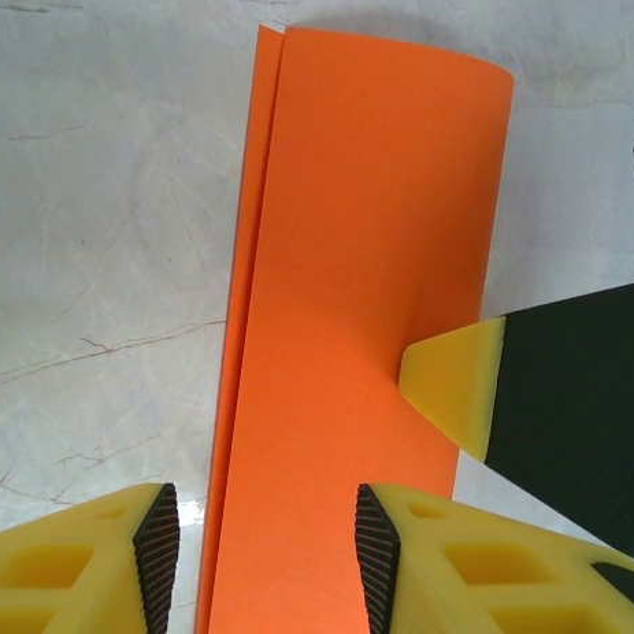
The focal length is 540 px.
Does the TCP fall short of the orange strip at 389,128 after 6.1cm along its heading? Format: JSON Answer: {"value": true}
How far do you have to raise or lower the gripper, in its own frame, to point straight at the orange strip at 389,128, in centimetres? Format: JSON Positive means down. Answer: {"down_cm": -5.0}
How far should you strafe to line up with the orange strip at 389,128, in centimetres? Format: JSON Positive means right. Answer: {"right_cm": 3.8}
